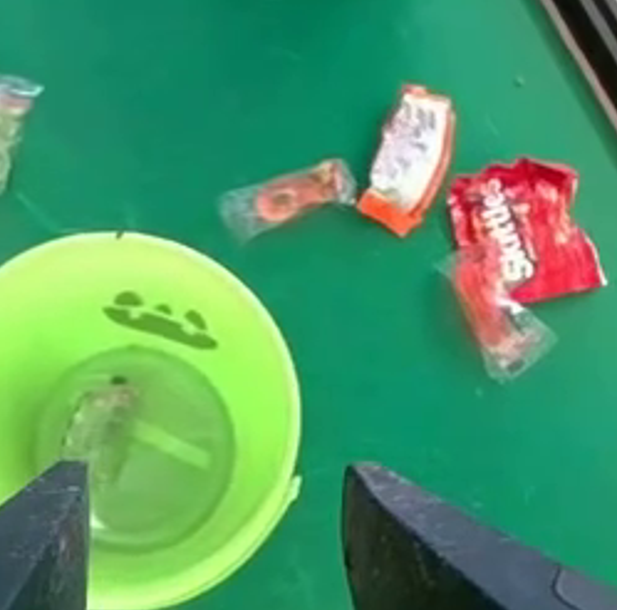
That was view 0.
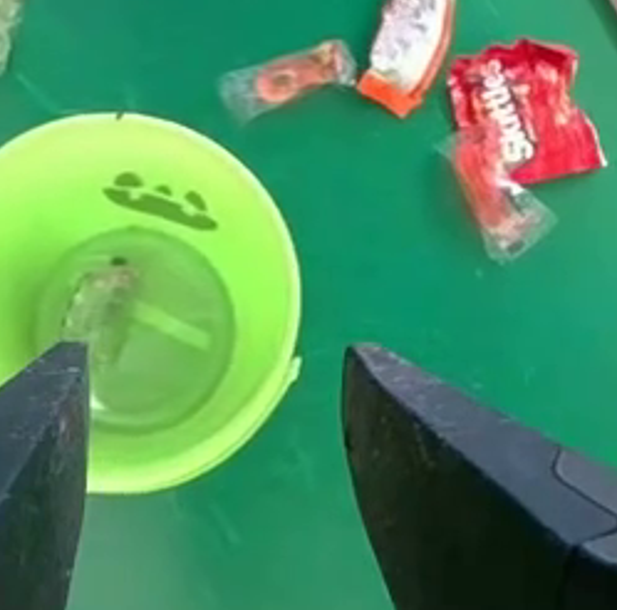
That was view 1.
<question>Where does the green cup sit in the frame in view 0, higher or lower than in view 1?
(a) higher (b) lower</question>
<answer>b</answer>
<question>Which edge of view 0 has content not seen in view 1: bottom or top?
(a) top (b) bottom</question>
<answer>a</answer>
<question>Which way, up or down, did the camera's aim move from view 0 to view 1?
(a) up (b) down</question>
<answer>b</answer>
